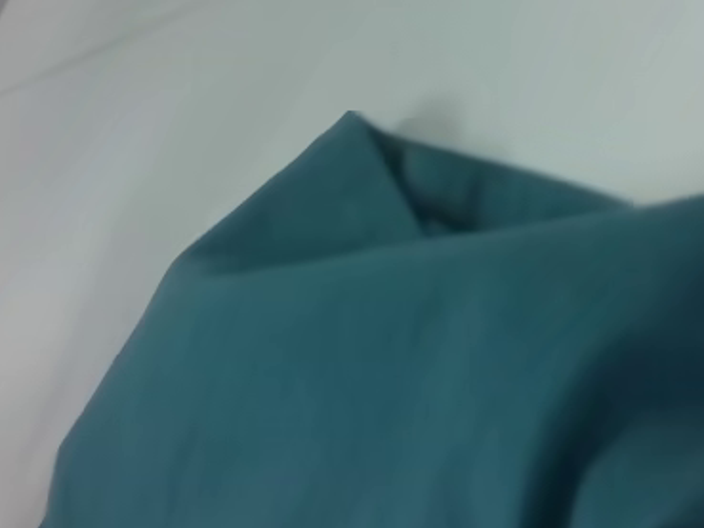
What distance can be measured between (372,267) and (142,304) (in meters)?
0.249

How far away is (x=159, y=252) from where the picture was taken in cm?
51.9

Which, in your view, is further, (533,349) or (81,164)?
(81,164)

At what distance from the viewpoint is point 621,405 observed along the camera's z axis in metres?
0.213

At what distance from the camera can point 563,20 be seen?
0.379 m

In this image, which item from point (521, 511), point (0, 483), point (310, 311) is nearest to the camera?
point (521, 511)

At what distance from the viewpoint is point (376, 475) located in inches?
9.71

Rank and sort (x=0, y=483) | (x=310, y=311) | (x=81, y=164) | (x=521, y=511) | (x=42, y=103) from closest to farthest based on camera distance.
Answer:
(x=521, y=511) → (x=310, y=311) → (x=0, y=483) → (x=81, y=164) → (x=42, y=103)

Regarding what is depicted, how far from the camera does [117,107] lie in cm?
64.6

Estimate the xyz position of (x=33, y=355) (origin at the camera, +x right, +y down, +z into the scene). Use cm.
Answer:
(-15.2, 4.3, 56.5)

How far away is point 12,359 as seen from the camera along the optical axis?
581mm

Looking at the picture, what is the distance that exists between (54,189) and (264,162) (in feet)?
0.700

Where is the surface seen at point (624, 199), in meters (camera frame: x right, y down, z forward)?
(0.076, -0.018, 0.318)

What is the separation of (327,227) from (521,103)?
76mm

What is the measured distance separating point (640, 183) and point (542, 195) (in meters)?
0.034

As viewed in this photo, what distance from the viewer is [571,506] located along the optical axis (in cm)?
21.0

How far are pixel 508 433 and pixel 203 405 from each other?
107 millimetres

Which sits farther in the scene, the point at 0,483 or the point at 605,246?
the point at 0,483

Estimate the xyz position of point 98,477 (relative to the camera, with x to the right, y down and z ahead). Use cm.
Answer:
(-7.0, 5.9, 33.0)

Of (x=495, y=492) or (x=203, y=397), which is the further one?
(x=203, y=397)

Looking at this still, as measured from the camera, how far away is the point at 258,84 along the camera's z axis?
1.731ft

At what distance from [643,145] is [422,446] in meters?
0.130

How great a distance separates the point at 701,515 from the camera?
19.6 cm
